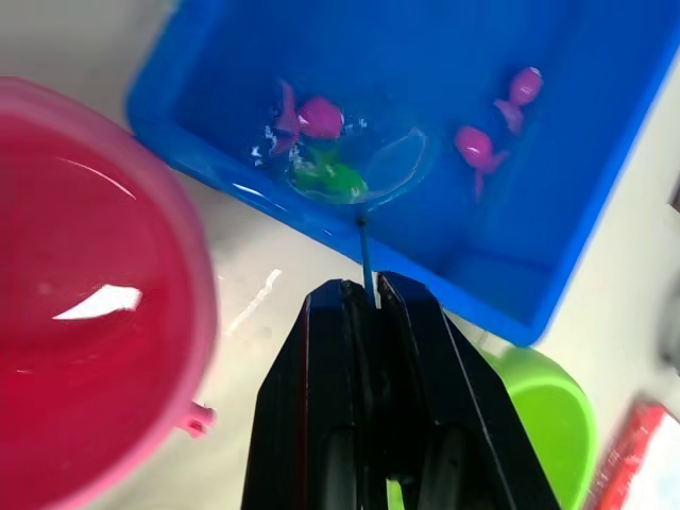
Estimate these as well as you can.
Q1. what depth is the pink fish at (x=317, y=115) at
(Unit: mm) No need to be exact.
A1. Approximately 191 mm

Q2. How far from the spot at pixel (x=198, y=164) is the spot at pixel (x=352, y=325), in mm? No need to be exact.
A2. Approximately 78 mm

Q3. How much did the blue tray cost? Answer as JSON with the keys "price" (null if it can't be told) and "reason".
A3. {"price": null, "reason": "The photo doesn't show what the blue tray cost, so I can't tell."}

Q4. distance the pink fish at (x=317, y=115) and the green fish at (x=330, y=179)
(Unit: mm) No need to be exact.
A4. Approximately 30 mm

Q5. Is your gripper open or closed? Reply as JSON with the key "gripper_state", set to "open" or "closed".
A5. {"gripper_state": "closed"}

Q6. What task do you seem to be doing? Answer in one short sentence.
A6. I seem to be scooping toy fish out of a blue tray with a small net.

Q7. What depth would a depth sensor at the camera report for the green fish at (x=330, y=179), in mm? No need to be exact.
A7. Approximately 204 mm

